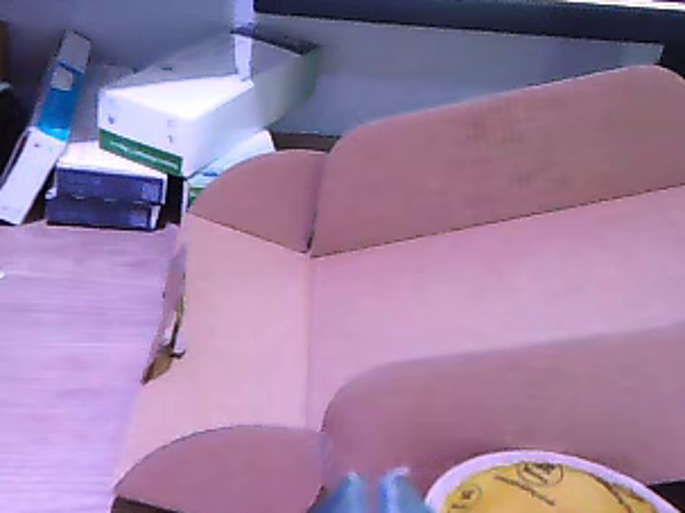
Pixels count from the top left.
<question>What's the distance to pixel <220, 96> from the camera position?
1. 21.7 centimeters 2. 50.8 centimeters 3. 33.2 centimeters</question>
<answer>2.</answer>
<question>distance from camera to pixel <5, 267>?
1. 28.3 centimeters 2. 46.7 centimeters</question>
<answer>2.</answer>
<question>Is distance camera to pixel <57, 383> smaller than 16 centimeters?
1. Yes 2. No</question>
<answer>2.</answer>
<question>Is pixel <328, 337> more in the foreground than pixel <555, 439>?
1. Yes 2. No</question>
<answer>2.</answer>
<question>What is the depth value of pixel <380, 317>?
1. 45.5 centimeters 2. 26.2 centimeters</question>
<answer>1.</answer>
